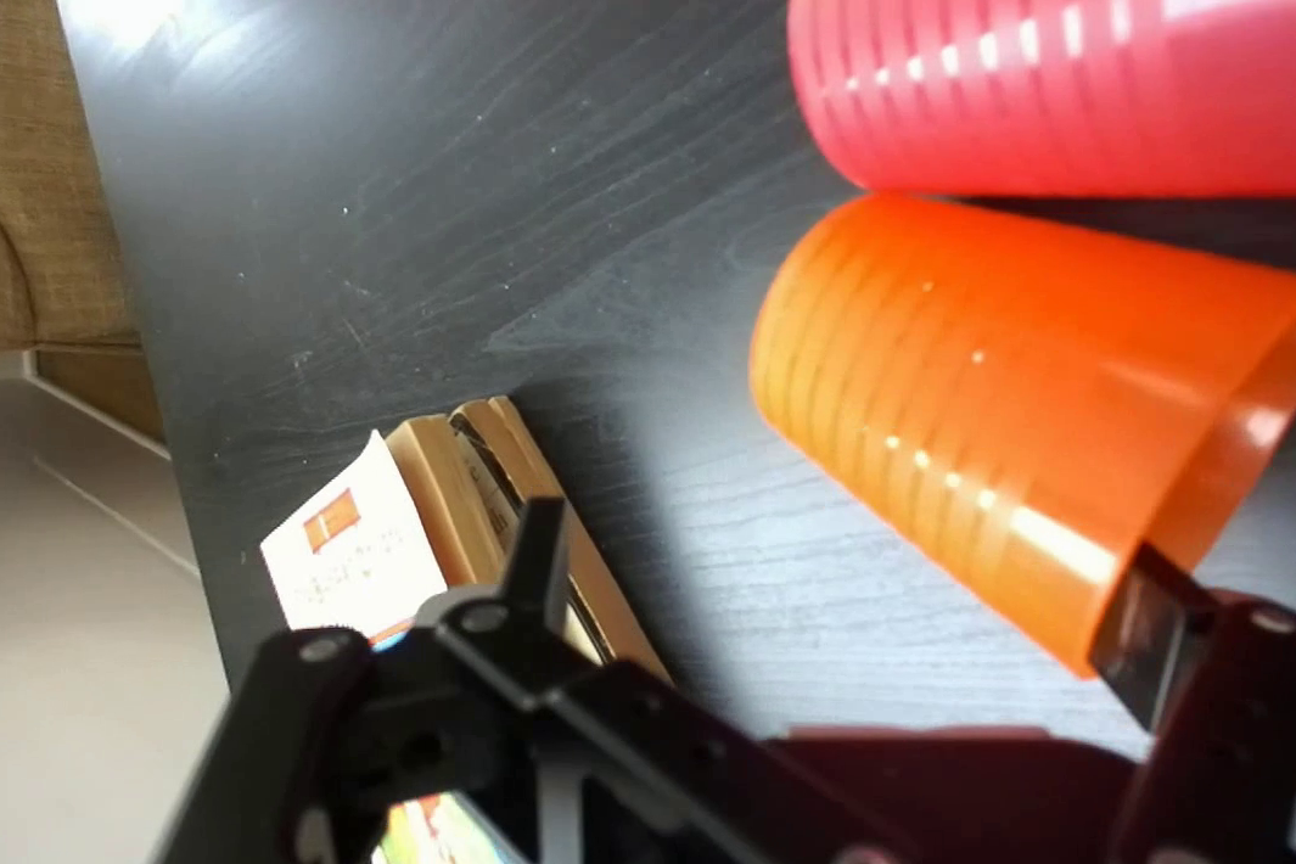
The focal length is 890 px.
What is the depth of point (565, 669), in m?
0.100
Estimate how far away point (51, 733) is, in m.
0.875
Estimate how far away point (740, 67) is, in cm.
23.8
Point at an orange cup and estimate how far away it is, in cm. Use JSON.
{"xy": [1033, 375], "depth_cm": 14.1}
